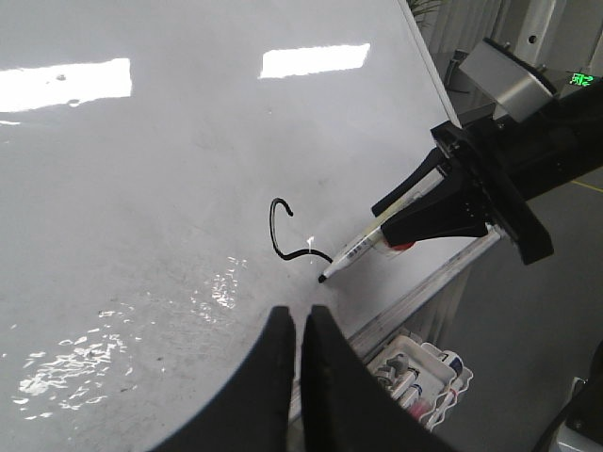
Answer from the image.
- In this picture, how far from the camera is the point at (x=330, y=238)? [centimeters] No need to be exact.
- 41 centimeters
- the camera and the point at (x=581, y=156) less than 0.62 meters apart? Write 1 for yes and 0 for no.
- 1
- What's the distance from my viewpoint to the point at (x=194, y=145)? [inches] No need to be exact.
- 13 inches
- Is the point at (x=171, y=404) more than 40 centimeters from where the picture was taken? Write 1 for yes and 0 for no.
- 0
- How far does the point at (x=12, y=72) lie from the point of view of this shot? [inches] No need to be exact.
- 10 inches
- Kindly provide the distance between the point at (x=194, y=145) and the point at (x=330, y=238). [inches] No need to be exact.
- 6 inches
